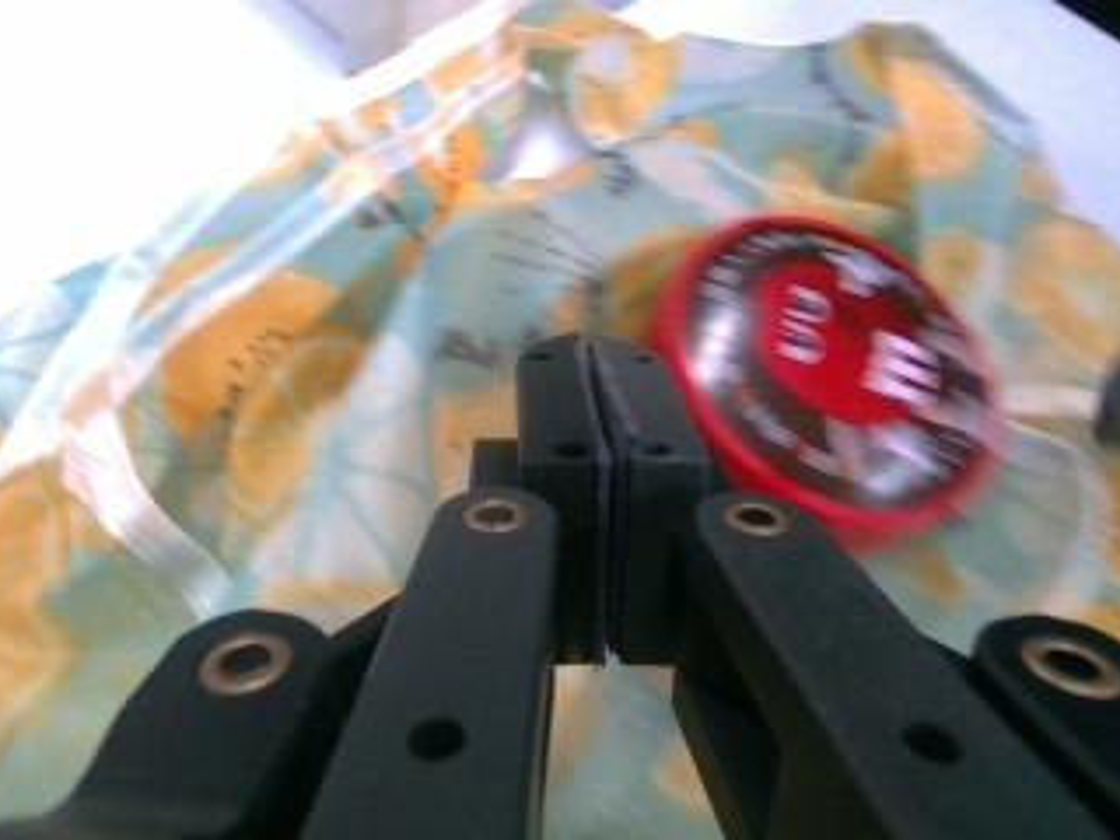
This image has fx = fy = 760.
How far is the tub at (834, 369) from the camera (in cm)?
13.2
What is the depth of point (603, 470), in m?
0.09
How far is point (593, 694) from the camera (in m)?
0.15
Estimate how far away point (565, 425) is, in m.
0.09
